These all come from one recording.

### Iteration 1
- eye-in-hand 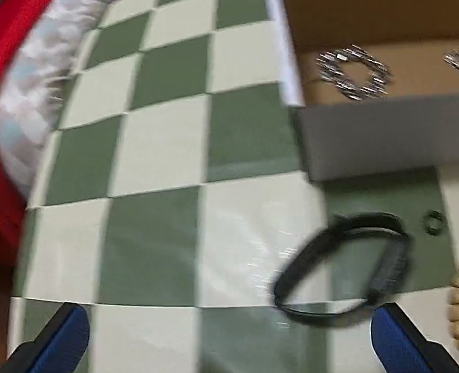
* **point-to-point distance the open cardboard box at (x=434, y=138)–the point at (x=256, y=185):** 0.11 m
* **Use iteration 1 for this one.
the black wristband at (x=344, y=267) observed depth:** 0.18 m
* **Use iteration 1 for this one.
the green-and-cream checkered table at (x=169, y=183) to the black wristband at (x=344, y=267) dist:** 0.13 m

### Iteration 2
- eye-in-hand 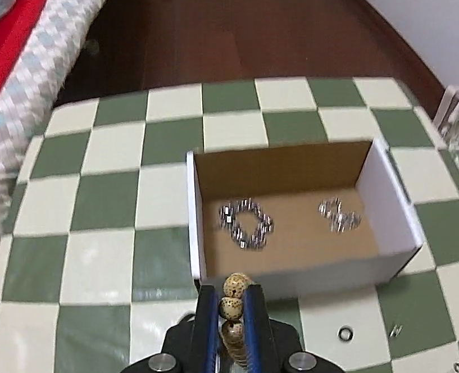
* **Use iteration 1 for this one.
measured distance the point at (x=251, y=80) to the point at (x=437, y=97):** 0.15 m

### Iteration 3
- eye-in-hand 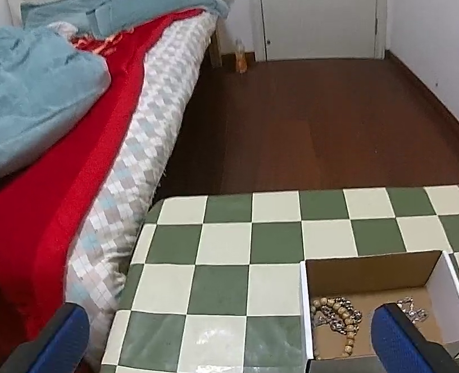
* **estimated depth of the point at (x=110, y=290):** 0.46 m
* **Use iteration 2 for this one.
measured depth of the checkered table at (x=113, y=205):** 0.36 m
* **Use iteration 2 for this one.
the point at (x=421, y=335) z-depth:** 0.26 m

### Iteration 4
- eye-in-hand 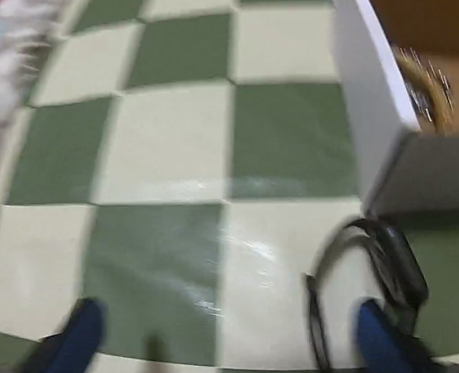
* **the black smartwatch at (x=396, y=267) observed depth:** 0.11 m
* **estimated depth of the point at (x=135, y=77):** 0.22 m
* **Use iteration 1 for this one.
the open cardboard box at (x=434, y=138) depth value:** 0.16 m
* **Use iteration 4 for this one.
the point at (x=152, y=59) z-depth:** 0.22 m
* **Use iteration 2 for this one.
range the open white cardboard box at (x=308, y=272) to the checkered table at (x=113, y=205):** 0.22 m
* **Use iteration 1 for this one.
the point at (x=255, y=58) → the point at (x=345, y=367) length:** 0.23 m
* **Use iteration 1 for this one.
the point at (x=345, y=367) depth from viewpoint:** 0.15 m
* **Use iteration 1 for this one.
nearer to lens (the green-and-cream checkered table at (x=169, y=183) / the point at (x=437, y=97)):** the point at (x=437, y=97)
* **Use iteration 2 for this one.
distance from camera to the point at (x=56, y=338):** 0.27 m
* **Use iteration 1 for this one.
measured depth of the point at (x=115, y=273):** 0.21 m
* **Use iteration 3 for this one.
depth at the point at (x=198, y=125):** 1.67 m
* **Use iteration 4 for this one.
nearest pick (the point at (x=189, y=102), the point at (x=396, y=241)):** the point at (x=396, y=241)
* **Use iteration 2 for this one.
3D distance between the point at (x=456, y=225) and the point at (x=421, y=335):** 0.14 m
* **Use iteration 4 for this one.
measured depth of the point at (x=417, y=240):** 0.15 m
